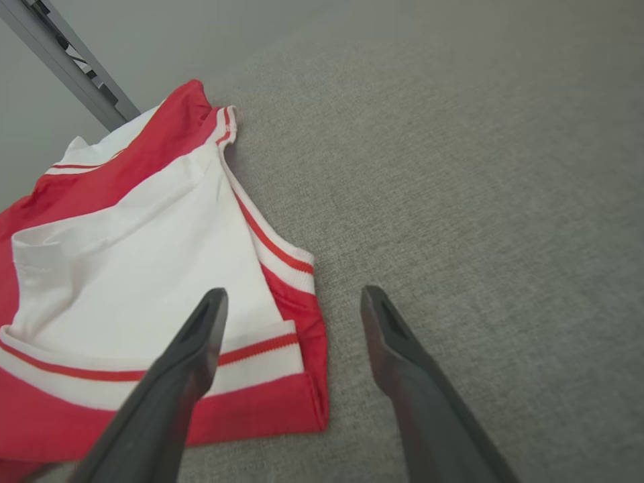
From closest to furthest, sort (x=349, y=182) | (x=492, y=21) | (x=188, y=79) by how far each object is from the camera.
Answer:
(x=349, y=182)
(x=492, y=21)
(x=188, y=79)

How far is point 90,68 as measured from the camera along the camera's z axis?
1.761 feet

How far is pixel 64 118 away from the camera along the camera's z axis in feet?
1.847

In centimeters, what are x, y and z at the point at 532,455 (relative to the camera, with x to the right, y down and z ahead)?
(5.4, 5.5, 8.3)

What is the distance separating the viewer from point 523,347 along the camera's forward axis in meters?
0.098

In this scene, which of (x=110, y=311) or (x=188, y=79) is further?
(x=188, y=79)

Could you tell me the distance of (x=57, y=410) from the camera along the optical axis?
0.122 m

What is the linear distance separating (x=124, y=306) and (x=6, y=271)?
148 mm

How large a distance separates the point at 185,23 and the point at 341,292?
0.593m

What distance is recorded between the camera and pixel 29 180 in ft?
2.009

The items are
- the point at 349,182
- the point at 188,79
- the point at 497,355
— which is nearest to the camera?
the point at 497,355

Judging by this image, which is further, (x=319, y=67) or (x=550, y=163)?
(x=319, y=67)

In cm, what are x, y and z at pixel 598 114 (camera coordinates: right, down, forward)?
(10.6, -4.9, 13.8)

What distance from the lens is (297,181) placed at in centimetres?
16.9

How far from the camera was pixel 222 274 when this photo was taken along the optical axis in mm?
136

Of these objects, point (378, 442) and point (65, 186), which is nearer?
point (378, 442)

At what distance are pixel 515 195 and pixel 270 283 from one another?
9.6 centimetres

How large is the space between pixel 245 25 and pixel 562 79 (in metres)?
0.540

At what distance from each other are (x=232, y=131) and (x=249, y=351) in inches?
5.94

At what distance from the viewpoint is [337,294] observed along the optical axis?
12.4 centimetres

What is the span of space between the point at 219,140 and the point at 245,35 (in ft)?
1.507

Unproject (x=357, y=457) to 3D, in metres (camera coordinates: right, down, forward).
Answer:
(0.011, 0.063, 0.093)

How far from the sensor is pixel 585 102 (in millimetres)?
143
